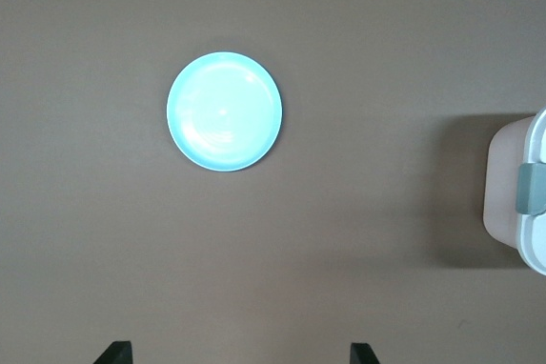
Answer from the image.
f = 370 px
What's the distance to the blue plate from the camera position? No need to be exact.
603 mm.

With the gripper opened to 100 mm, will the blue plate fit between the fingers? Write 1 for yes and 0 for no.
0

